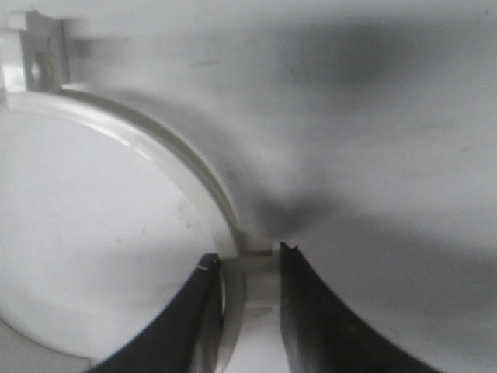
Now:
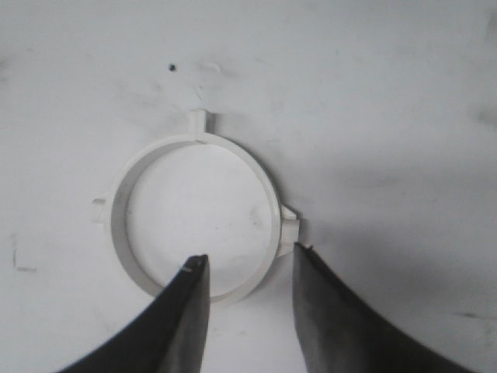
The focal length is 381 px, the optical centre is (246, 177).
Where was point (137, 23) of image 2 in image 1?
out of view
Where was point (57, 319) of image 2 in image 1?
out of view
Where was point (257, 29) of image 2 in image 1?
out of view
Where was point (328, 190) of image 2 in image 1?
[319, 154]
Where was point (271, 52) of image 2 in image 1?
out of view
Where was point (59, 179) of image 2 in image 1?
out of view
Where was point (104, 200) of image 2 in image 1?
out of view
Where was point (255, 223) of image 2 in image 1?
[189, 225]
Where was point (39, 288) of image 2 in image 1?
out of view
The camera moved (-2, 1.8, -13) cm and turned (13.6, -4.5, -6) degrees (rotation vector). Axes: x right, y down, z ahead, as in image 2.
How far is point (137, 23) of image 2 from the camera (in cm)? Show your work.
Match in image 1: out of view, so can't triangulate
Estimated depth ~ 28.4 cm
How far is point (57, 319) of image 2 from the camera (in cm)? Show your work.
Match in image 1: out of view, so can't triangulate
Estimated depth ~ 28.7 cm
